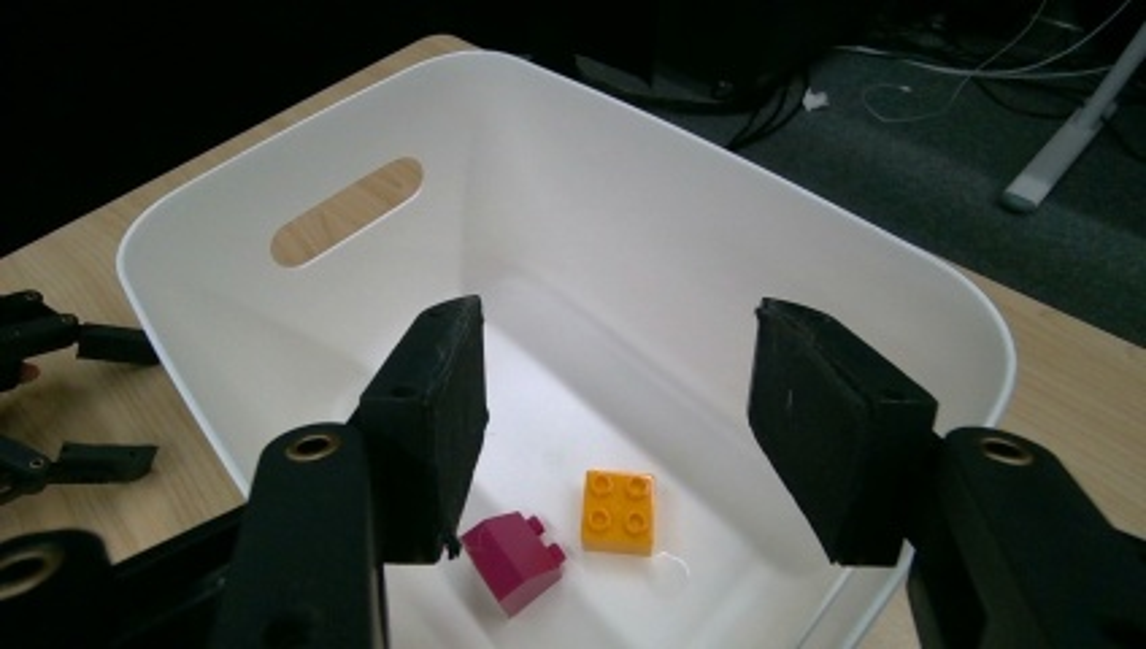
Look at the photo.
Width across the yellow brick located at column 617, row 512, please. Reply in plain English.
About 3.0 centimetres across.

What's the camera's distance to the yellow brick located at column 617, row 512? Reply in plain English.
Depth: 25.9 centimetres.

